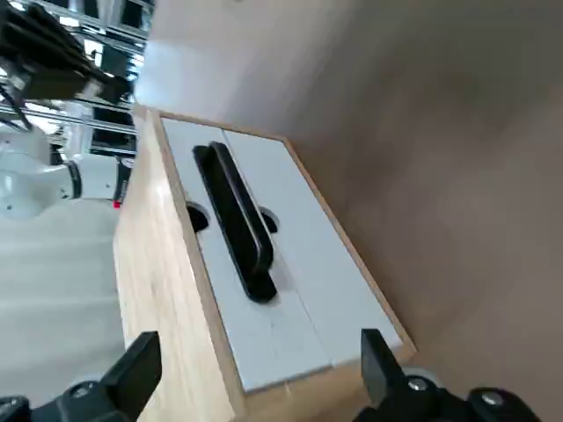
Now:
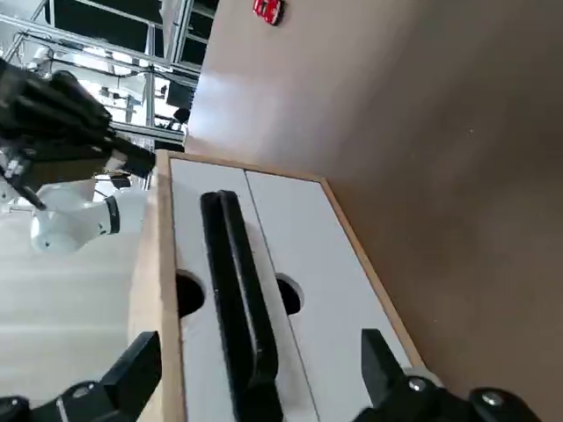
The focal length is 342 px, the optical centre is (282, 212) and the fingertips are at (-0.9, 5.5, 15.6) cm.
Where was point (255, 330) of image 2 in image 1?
[257, 235]
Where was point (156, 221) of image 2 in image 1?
[159, 166]
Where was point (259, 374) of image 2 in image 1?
[262, 263]
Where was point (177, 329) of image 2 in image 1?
[195, 239]
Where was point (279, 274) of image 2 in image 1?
[260, 207]
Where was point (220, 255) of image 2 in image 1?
[216, 191]
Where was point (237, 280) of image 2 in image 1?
[238, 205]
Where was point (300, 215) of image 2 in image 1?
[270, 165]
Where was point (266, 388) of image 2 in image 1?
[265, 275]
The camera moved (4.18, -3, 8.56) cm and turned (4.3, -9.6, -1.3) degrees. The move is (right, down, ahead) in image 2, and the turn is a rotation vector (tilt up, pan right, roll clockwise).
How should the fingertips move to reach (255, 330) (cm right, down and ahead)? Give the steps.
In image 1: (257, 235)
Lens distortion: small
Without the rotation = (257, 235) rotated by (-4.3, 9.6, 1.3) degrees = (314, 261)
Parallax in y = 261 − 330 = -69 px
Pixels from centre = 261 − 212 = 49 px
Depth = (focal length × move down − pixels from centre × move ahead) ÷ parallax = (342 × (-3) − 49 × 8.56) ÷ (-69) = (-1026 − 419.44) ÷ (-69) = -1445.44 ÷ (-69) = 20.9 cm
Right of the camera = (x − centre x) × depth ÷ focal length = (255 − 282) × 20.9 ÷ 342 = -1.6 cm
Down from the camera = (y − centre y) × depth ÷ focal length = (330 − 212) × 20.9 ÷ 342 = 7.2 cm
From the fingertips = (right, down, depth) − fingertips = (-1.6, 7.2, 20.9) − (-0.9, 5.5, 15.6) = (-0.7, 1.7, 5.3) cm
If I closed now, would that point be between the fingertips? no
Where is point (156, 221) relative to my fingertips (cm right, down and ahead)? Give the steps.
In image 1: (159, 166)
Lens distortion: small
Without the rotation = (159, 166) rotated by (-4.3, 9.6, 1.3) degrees = (222, 191)
Parallax in x = 222 − 156 = 66 px
Pixels from centre = 222 − 282 = -60 px
Depth = (focal length × move right − pixels from centre × move ahead) ÷ parallax = (342 × 4.18 − (-60) × 8.56) ÷ 66 = (1429.56 − (-513.6)) ÷ 66 = 1943.16 ÷ 66 = 29.4 cm
Right of the camera = (x − centre x) × depth ÷ focal length = (156 − 282) × 29.4 ÷ 342 = -10.8 cm
Down from the camera = (y − centre y) × depth ÷ focal length = (221 − 212) × 29.4 ÷ 342 = 0.8 cm
From the fingertips = (right, down, depth) − fingertips = (-10.8, 0.8, 29.4) − (-0.9, 5.5, 15.6) = (-9.9, -4.7, 13.8) cm
If I closed now, would that point be between the fingertips? no
